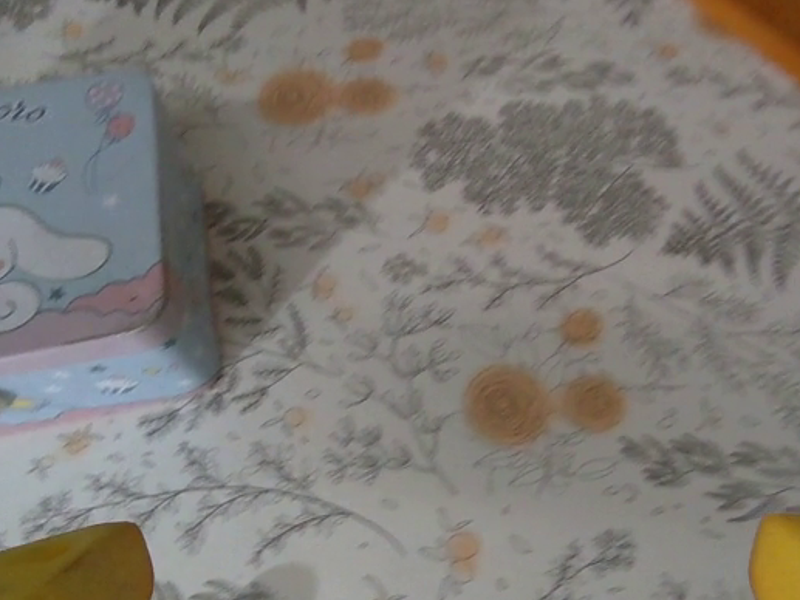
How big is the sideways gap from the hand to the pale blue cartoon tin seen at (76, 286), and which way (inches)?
Looks like 5.2 in left.
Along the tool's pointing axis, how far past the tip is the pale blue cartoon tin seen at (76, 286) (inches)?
That'd be 5.3 in.
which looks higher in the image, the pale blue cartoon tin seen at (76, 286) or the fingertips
The pale blue cartoon tin seen at (76, 286) is higher in the image.
